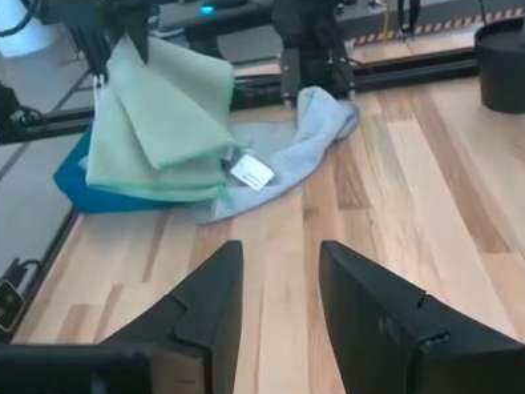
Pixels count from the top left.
- The towel located at (162,139) stays put; if you carried the small white tag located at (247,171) there, would you move it right or left across the image?
= left
- Is the gripper opening of 10 cm wide enough to fit around the towel located at (162,139)?
= no
